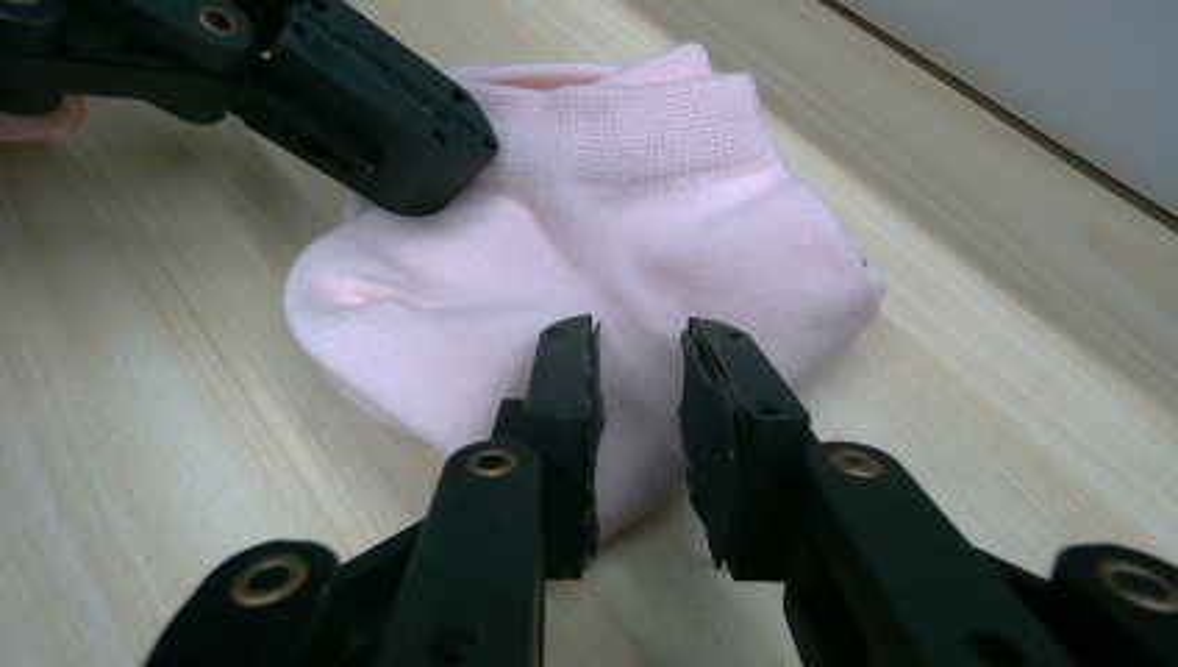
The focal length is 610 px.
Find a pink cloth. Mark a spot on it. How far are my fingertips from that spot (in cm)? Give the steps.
Where the fingertips would meet: pixel (635, 368), depth ≈ 11.2 cm
Pink cloth: pixel (634, 218), depth ≈ 11.2 cm
Forward = object depth - fingertip depth = 11.2 - 11.2 = 0.0 cm
Right of the fingertips ≈ 0.0 cm
Down from the fingertips ≈ -2.8 cm
Distance = sqrt(forward^2 + right^2 + down^2) = sqrt(0.0^2 + 0.0^2 + (-2.8)^2) = 2.8 cm
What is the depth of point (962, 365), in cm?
12.3
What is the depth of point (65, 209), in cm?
13.6
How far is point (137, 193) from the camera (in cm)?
13.9
